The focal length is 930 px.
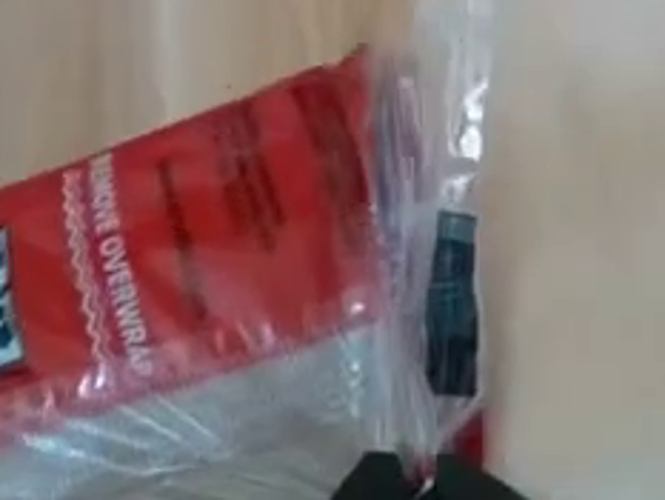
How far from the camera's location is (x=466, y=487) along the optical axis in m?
0.09

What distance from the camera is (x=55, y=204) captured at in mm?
126

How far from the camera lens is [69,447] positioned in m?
0.12

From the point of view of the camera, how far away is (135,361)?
4.51 inches

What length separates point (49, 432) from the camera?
0.12 metres

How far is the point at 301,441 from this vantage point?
111 mm
